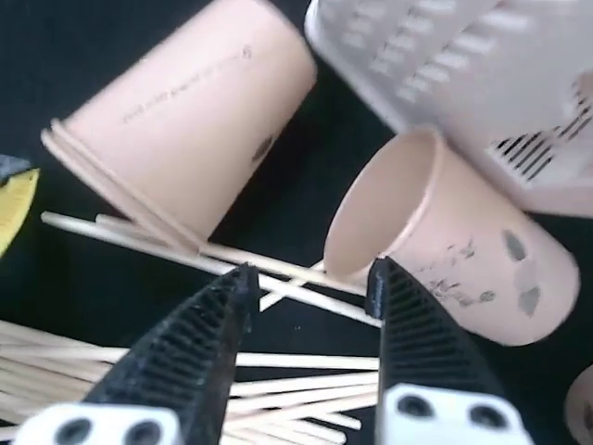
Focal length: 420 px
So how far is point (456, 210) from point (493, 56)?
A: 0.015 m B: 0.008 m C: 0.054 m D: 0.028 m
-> C
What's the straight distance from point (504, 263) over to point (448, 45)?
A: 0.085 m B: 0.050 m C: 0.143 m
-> A
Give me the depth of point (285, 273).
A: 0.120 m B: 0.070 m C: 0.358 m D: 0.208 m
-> D
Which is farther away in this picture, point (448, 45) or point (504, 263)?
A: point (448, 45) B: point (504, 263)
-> B
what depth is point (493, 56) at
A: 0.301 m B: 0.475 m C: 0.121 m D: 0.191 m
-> C
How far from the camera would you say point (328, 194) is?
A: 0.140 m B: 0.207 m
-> B
